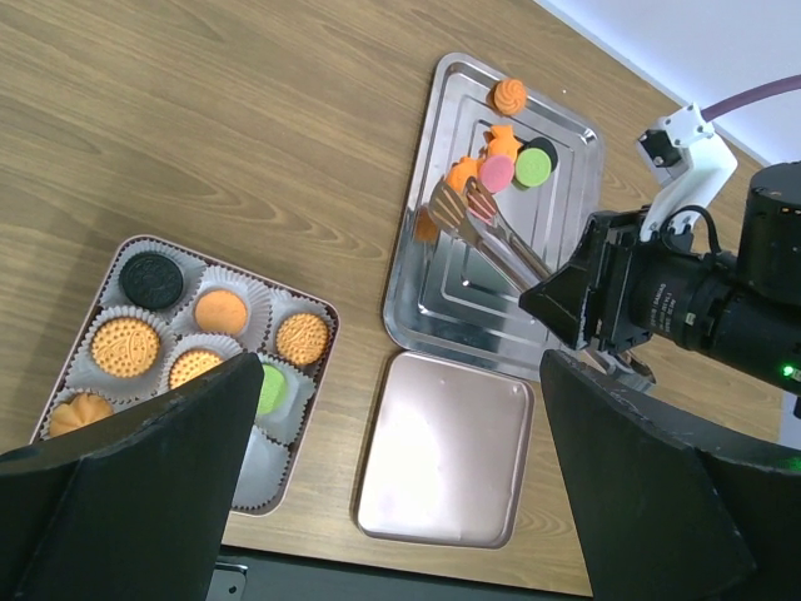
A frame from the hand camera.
What depth does the camera see the white paper cup seen at x=265, y=462 at? Use cm.
Answer:
42.2
Robot self-check: advance 6 cm in gripper direction; still short of the green cookie seen at x=273, y=387? Reply YES or NO.
Answer:
YES
How far forward of the tool tip is the rectangular steel tray seen at x=452, y=307, along the tool axis? Use cm.
Answer:
25.8
Determine the left-right offset of the white paper cup seen at x=265, y=462 from the fingertips. Use cm. Positive means right.
Answer:
-11.8
